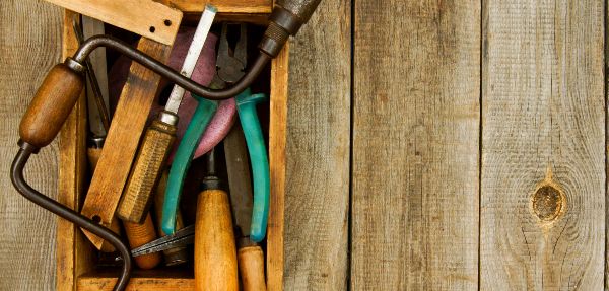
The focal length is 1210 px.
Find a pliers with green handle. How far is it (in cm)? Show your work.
Position in the image: (251, 136)
Edges: (241, 24), (251, 239)
Apparent size = √((251 − 241)² + (239 − 24)²) = 215 px
Real size ≈ 19.1 cm
Distance = focal length × real size ÷ apparent size = 1210 × 19.1 ÷ 215 = 107.5 cm
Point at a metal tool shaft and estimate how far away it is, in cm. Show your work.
Position in the image: (192, 57)
Edges: (171, 111), (212, 6)
Apparent size = √((212 − 171)² + (111 − 6)²) = 113 px
Real size ≈ 9.8 cm
Distance = focal length × real size ÷ apparent size = 1210 × 9.8 ÷ 113 = 104.9 cm
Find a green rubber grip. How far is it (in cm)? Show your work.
Position in the image: (256, 162)
Edges: (248, 89), (262, 239)
Apparent size = √((262 − 248)² + (239 − 89)²) = 151 px
Real size ≈ 13.3 cm
Distance = focal length × real size ÷ apparent size = 1210 × 13.3 ÷ 151 = 106.6 cm
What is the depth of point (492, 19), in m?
1.251
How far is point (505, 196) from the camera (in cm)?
125.4
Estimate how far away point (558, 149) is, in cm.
125.8
